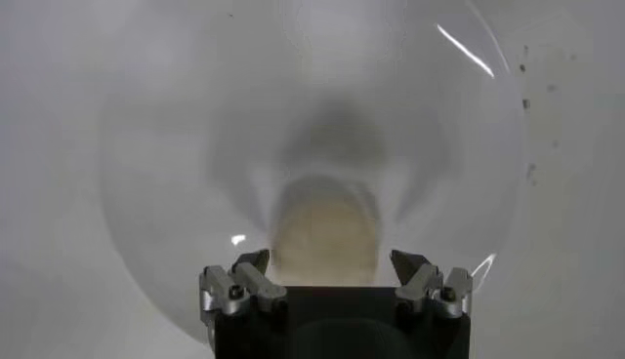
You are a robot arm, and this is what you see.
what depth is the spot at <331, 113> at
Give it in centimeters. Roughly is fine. roughly 25 cm
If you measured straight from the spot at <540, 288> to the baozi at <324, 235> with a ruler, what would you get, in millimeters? roughly 197 mm
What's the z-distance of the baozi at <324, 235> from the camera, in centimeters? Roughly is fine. roughly 26 cm
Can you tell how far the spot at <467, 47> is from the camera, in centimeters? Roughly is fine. roughly 25 cm
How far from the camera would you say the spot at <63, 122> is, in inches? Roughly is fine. roughly 9 in
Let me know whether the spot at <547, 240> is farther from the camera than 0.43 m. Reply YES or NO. NO
